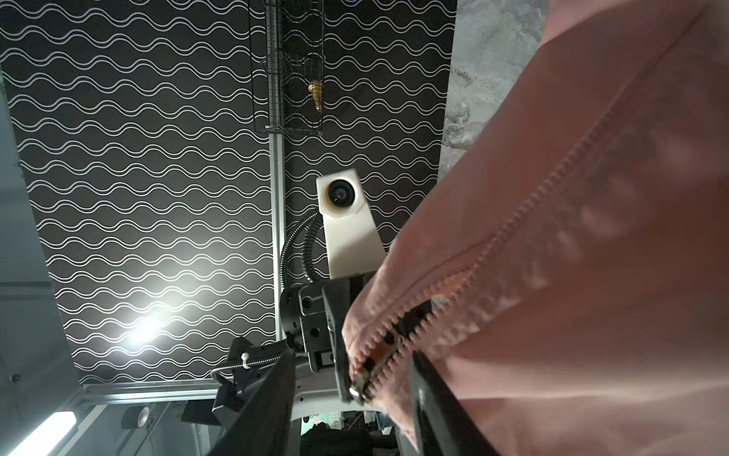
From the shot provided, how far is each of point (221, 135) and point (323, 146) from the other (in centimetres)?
23.7

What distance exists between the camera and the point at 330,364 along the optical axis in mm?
188

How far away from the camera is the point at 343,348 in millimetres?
137

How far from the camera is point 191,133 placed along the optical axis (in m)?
0.588

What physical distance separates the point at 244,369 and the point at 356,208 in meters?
0.310

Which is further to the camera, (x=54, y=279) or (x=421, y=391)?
(x=54, y=279)

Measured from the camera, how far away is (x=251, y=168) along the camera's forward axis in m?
0.619

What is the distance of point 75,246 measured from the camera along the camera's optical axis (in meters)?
0.610

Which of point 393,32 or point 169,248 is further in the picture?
point 169,248

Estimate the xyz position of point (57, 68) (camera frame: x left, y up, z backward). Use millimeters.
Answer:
(621, 304, -535)

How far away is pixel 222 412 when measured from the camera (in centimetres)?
33.7

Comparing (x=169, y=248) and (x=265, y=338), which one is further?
(x=265, y=338)

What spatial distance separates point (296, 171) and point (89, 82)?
0.466m

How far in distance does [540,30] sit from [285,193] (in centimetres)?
54.2

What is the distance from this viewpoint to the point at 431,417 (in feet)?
0.234

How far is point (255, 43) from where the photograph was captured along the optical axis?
0.563 metres

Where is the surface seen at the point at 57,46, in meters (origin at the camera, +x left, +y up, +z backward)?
(0.613, 0.343, -0.528)

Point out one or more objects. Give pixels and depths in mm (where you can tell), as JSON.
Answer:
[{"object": "zipper", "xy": [524, 206]}, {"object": "slider", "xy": [357, 388], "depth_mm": 113}]
